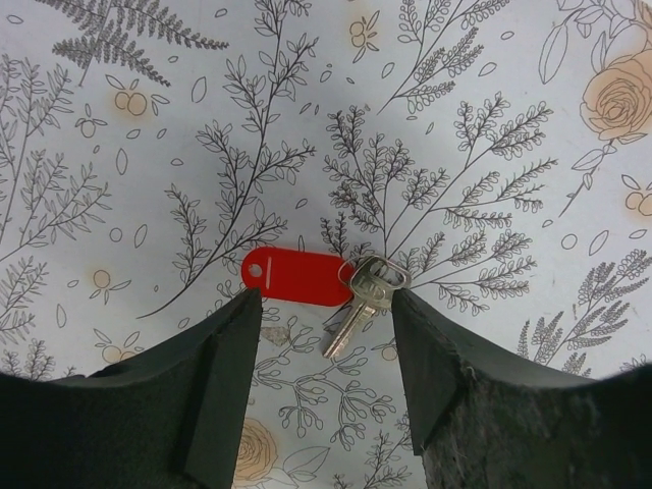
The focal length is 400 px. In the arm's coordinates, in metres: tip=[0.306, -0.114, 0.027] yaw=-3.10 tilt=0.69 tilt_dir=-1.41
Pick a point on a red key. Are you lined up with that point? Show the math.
Red key: at (292, 275)
Spot straight below the gripper: (332, 285)
Offset right in the picture ≈ -0.017 m
Offset up in the picture ≈ 0.004 m
Picture right, in the arm's axes = (cos(yaw), sin(yaw)) = (cos(-3.10), sin(-3.10)) = (-0.999, -0.042)
Picture up, in the arm's axes = (-sin(yaw), cos(yaw)) = (0.042, -0.999)
Move = offset right * picture right + offset up * picture up = -0.017 * (-0.999, -0.042) + 0.004 * (0.042, -0.999) = (0.017, -0.003) m
Target = tip + move = (0.306, -0.114) + (0.017, -0.003) = (0.323, -0.117) m
Length of the move = sqrt(0.017^2 + (-0.003)^2) = 0.017 m
Lined up (within 0.02 m)? 0.017 < 0.02, so yes
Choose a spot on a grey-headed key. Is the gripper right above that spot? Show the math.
Grey-headed key: at (372, 290)
Spot straight below the gripper: (332, 285)
Offset right in the picture ≈ 0.016 m
Offset up in the picture ≈ -0.002 m
Picture right, in the arm's axes = (cos(yaw), sin(yaw)) = (cos(-3.10), sin(-3.10)) = (-0.999, -0.042)
Picture up, in the arm's axes = (-sin(yaw), cos(yaw)) = (0.042, -0.999)
Move = offset right * picture right + offset up * picture up = 0.016 * (-0.999, -0.042) + (-0.002) * (0.042, -0.999) = (-0.016, 0.001) m
Target = tip + move = (0.306, -0.114) + (-0.016, 0.001) = (0.290, -0.113) m
Length of the move = sqrt((-0.016)^2 + 0.001^2) = 0.016 m
Lined up (within 0.02 m)? 0.016 < 0.02, so yes
